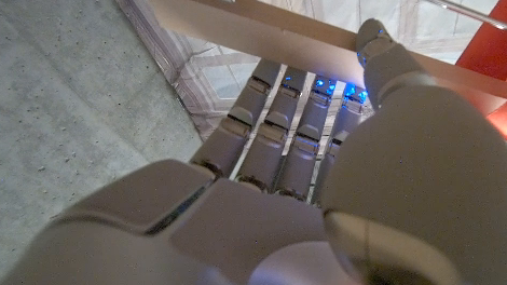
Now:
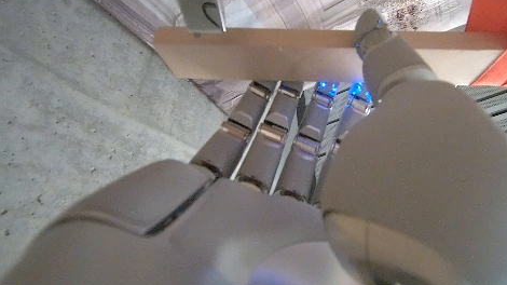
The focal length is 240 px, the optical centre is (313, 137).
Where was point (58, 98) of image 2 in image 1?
[42, 88]
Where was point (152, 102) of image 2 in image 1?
[137, 116]
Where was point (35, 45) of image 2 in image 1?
[45, 33]
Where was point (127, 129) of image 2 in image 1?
[99, 135]
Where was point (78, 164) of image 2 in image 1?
[27, 159]
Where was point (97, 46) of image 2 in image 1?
[107, 51]
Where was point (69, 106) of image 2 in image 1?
[50, 98]
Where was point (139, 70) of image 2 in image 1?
[138, 83]
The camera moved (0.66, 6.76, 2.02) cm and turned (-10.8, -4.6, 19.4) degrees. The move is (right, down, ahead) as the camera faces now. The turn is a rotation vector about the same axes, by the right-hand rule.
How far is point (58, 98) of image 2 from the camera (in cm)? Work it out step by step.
Match in image 1: (42, 88)
Lens distortion: small
With the camera's turn undone = (42, 88) rotated by (10.8, 4.6, -19.4) degrees = (70, 132)
Parallax in y = 132 − 98 = 34 px
Pixels from centre = 132 − 137 = -5 px
Depth = (focal length × move down − pixels from centre × move ahead) / parallax = (240 × 6.76 − (-5) × 2.02) / 34 = (1622.4 − (-10.1)) / 34 = 1632.5 / 34 = 48.0 cm
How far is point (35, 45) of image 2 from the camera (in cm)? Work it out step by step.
Match in image 1: (45, 33)
Lens distortion: small, but non-square pixels can throw off triangulation
Depth ≈ 46.7 cm
